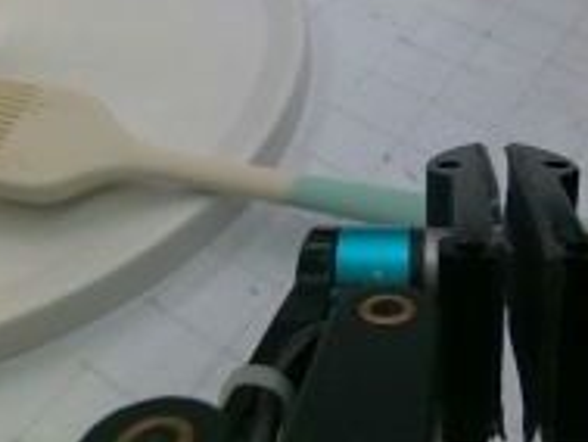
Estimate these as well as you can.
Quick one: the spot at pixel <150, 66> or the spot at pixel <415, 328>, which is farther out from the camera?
The spot at pixel <150, 66>.
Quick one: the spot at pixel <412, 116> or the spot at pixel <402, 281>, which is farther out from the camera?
The spot at pixel <412, 116>.
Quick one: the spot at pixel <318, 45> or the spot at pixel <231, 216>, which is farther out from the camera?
The spot at pixel <318, 45>.
